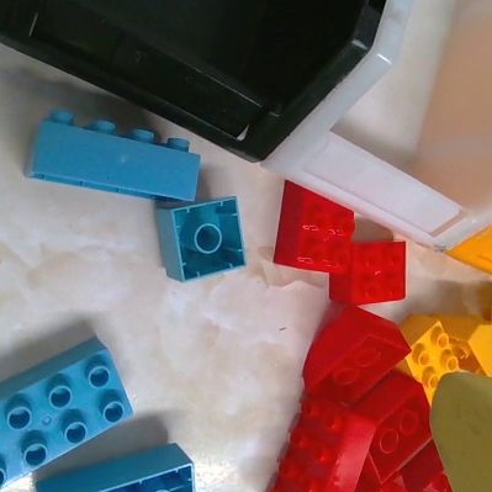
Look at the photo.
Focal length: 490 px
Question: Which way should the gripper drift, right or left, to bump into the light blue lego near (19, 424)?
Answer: left

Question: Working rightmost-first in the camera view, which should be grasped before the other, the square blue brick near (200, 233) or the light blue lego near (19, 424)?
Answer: the square blue brick

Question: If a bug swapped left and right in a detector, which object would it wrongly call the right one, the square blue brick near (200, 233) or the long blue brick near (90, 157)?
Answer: the long blue brick

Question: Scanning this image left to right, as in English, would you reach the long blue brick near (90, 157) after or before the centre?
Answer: before

